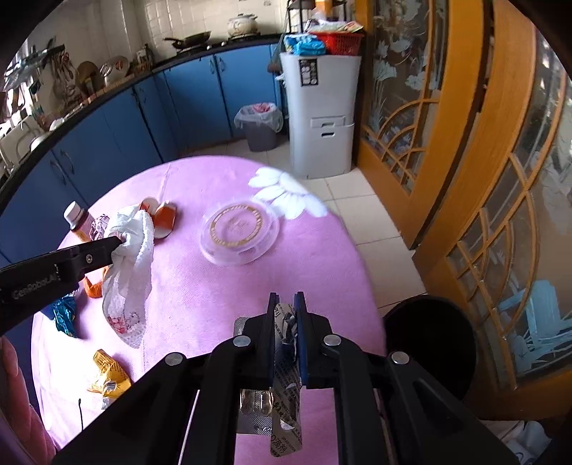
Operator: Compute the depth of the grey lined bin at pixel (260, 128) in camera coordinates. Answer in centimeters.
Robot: 128.1 cm
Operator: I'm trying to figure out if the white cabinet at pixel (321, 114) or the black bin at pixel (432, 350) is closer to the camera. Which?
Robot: The black bin
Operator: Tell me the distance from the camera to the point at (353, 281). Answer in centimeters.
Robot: 18.4 cm
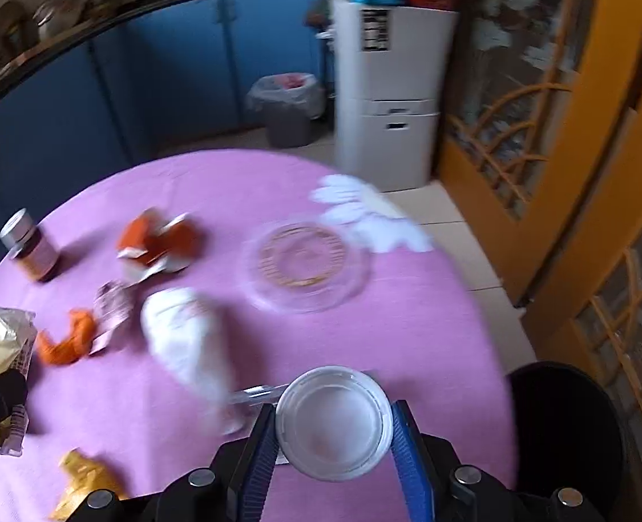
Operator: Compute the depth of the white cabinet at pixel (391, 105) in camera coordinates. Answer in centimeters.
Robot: 103.0 cm
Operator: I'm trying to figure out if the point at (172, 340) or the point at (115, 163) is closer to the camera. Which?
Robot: The point at (172, 340)
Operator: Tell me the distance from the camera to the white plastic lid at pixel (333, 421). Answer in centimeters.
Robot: 11.2 cm
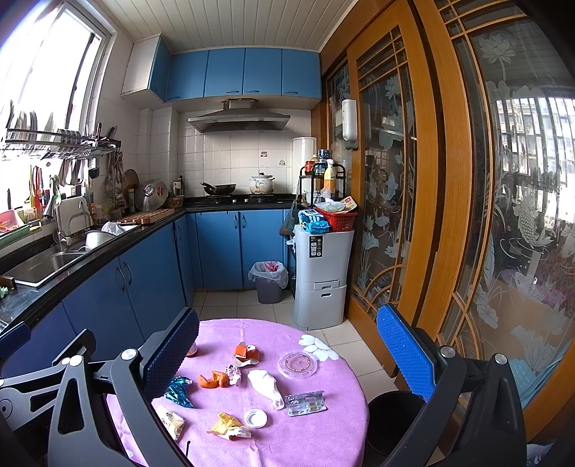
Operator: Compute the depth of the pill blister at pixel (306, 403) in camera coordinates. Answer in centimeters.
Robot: 33.7 cm
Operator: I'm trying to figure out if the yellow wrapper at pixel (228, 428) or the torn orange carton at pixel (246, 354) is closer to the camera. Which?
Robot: The yellow wrapper
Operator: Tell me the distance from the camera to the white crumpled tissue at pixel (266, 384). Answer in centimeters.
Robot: 35.9 cm
